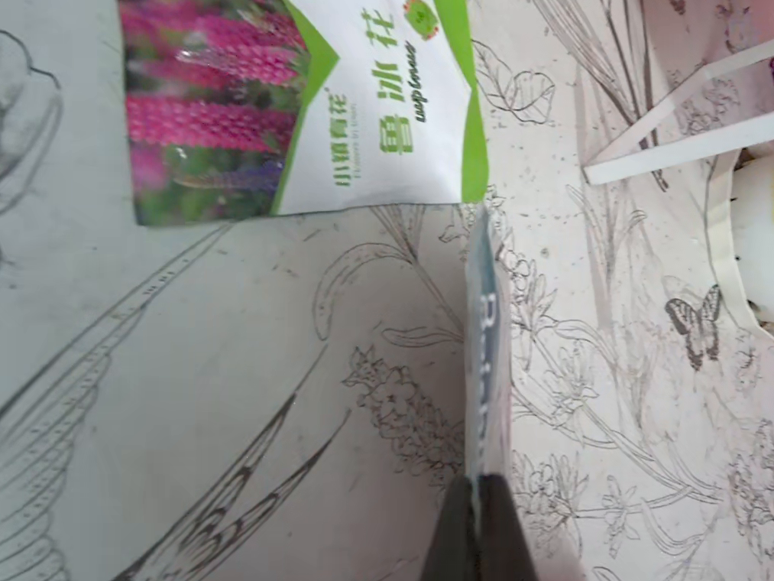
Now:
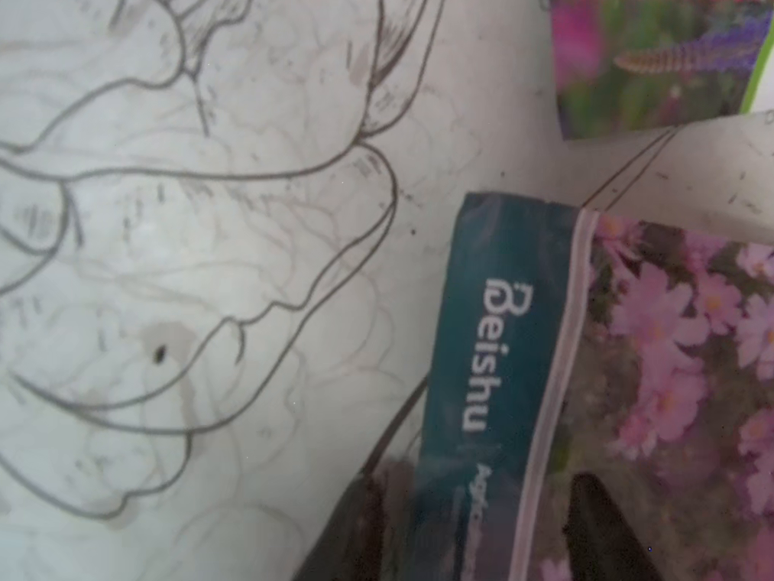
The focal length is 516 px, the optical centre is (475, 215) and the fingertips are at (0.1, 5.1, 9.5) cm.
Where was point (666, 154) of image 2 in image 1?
[225, 239]
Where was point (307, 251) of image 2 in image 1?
out of view
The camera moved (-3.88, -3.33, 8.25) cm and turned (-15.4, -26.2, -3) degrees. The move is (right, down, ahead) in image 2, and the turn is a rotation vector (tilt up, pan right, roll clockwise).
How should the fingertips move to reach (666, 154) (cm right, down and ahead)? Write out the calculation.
Same point in image 1: (225, 239)
Lens distortion: small
With the camera's turn undone = (225, 239) rotated by (15.4, 26.2, 3) degrees = (479, 94)
Parallax in x = 479 - 666 = -187 px
Pixels from centre = 479 - 475 = 4 px
Depth = (focal length × move right - pixels from centre × move ahead) / parallax = (516 × (-3.88) - 4 × 8.25) / (-187) = (-2002.08 - 33) / (-187) = -2035.08 / (-187) = 10.9 cm
Right of the camera = (x - centre x) × depth / focal length = (666 - 475) × 10.9 / 516 = 4.0 cm
Down from the camera = (y - centre y) × depth / focal length = (154 - 215) × 10.9 / 516 = -1.3 cm
From the fingertips = (right, down, depth) - fingertips = (4.0, -1.3, 10.9) - (0.1, 5.1, 9.5) = (3.9, -6.4, 1.4) cm
Between the fingers? no
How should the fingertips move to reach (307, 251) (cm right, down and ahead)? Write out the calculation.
Same point in image 1: out of view, so can't triangulate
Depth ≈ 9.1 cm
Right of the camera = (x - centre x) × depth / focal length = (307 - 475) × 9.1 / 516 = -3.0 cm
Down from the camera = (y - centre y) × depth / focal length = (251 - 215) × 9.1 / 516 = 0.6 cm
From the fingertips = (right, down, depth) - fingertips = (-3.0, 0.6, 9.1) - (0.1, 5.1, 9.5) = (-3.1, -4.5, -0.4) cm
Between the fingers? no
